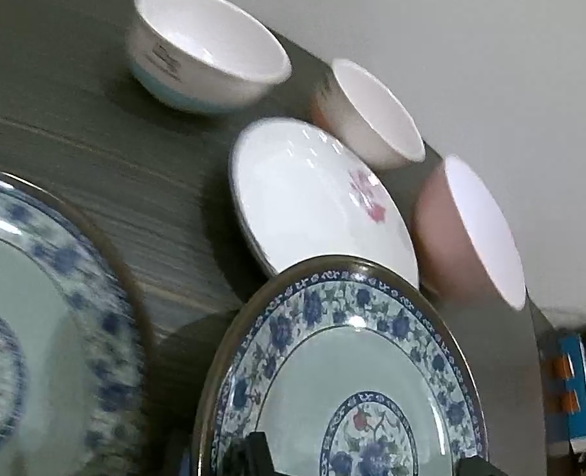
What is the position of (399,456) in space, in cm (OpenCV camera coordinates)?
(6.4, 11.6, 19.4)

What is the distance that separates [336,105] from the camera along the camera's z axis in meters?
0.326

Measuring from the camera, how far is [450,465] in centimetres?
20.6

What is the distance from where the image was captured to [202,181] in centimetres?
25.8

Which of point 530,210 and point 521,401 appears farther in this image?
point 530,210

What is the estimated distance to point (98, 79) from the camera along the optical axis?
0.246 meters

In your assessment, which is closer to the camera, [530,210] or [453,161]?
[453,161]

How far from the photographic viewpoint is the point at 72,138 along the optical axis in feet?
0.694

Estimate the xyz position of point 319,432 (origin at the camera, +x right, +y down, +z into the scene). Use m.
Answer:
(0.014, 0.087, 0.165)

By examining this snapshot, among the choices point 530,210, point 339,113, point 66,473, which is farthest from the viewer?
point 530,210

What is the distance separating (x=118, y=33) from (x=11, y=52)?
9.4 centimetres

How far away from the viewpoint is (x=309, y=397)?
16.8 cm

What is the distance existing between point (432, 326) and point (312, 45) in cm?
37.3

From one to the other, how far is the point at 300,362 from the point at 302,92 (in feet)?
1.014

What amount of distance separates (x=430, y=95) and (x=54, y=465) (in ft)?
1.836

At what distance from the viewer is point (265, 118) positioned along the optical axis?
334 mm

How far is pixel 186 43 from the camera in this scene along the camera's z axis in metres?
0.280

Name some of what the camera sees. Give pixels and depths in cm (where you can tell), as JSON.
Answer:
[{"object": "small white cup-like bowl", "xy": [374, 116]}, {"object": "smaller blue-and-white floral ceramic plate", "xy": [361, 407], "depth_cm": 18.8}, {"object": "pink round bowl", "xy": [465, 226], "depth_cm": 29.6}]
